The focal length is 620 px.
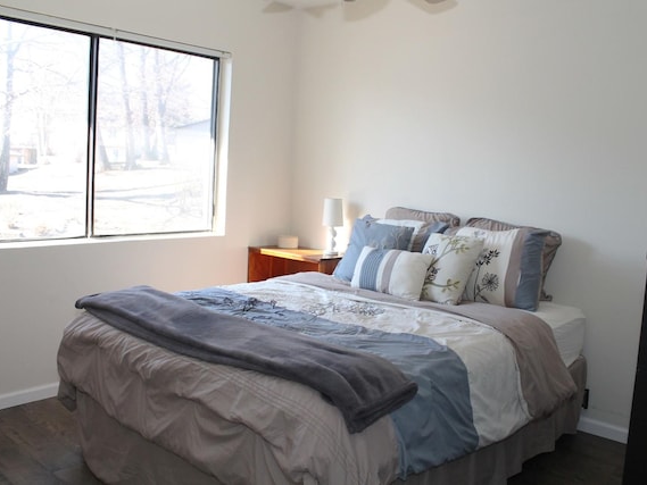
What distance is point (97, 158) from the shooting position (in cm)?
377

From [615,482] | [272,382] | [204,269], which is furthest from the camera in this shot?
[204,269]

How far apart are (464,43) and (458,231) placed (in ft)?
3.79

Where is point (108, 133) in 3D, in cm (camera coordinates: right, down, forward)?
(-132, -67, 381)

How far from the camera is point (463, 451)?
2.19m

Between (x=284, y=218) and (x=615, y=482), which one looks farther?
(x=284, y=218)

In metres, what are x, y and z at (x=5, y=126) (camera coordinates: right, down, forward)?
(-1.73, -0.63, 3.35)

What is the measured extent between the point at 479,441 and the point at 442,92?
2.31 meters

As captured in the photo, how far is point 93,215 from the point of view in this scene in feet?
12.4

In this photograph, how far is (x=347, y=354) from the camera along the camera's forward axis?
209 centimetres

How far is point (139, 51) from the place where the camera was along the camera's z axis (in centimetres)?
388

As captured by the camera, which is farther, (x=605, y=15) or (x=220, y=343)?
(x=605, y=15)

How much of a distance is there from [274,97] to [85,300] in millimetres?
2361

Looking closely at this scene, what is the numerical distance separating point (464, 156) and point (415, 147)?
1.20 ft

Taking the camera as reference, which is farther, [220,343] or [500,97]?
[500,97]

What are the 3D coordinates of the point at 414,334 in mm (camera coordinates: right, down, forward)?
(373, 378, 2547)

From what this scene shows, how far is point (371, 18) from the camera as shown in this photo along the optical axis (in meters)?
4.22

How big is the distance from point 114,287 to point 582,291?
8.94ft

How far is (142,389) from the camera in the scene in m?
2.32

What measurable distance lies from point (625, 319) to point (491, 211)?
3.06 feet

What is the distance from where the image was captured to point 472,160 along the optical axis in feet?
12.3

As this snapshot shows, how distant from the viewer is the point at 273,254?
14.4 feet

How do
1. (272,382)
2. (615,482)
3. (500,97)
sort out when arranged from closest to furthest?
(272,382), (615,482), (500,97)
